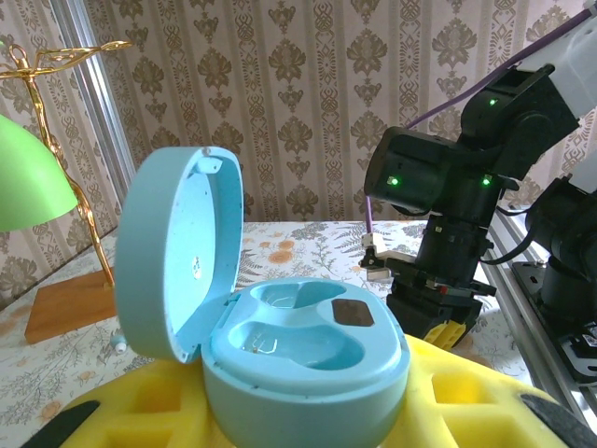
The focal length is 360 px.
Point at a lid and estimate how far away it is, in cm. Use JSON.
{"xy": [156, 263], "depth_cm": 6.5}
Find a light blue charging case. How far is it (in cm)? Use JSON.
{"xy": [313, 397], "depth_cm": 6.0}
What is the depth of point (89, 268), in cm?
63.9
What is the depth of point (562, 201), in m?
0.363
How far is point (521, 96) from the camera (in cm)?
29.0
